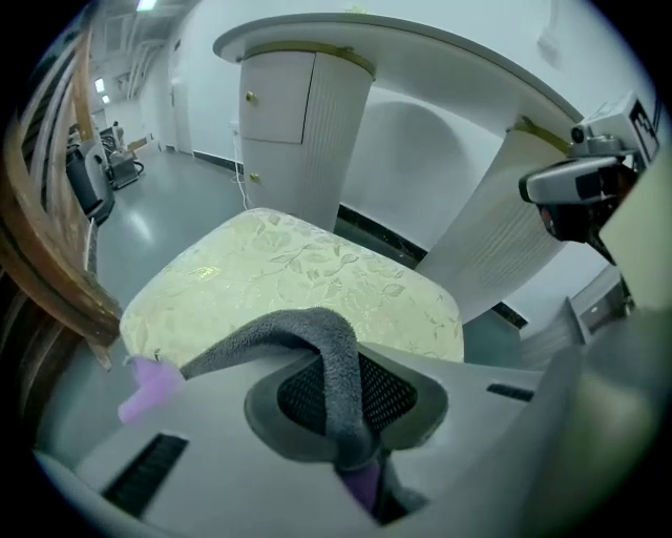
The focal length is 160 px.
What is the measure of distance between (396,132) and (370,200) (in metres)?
0.36

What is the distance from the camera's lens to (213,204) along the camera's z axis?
0.86m

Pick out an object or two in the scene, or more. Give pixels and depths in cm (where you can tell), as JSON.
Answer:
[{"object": "cloth", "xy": [333, 368]}, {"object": "seat", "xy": [303, 278], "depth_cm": 14.5}]

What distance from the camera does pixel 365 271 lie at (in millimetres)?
168

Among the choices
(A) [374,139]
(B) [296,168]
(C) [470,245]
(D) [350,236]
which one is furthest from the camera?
(D) [350,236]

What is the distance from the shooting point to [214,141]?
1.09 m

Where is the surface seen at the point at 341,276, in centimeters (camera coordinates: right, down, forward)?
(0.3, 1.1, 15.6)

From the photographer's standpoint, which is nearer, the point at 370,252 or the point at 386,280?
the point at 386,280

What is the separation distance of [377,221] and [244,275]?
85.3cm

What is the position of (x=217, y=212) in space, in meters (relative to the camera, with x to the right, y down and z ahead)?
(-0.755, -0.330, 0.818)

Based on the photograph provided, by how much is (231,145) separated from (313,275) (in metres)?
1.68

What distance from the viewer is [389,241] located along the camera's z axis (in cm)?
91.3

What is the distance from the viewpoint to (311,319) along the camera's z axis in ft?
0.31

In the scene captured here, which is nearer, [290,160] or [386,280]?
[386,280]

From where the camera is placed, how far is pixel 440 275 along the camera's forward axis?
1.406 feet

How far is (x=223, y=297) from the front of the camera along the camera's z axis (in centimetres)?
11.3

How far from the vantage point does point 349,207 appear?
91.3 centimetres

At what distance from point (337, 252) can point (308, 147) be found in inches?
13.61
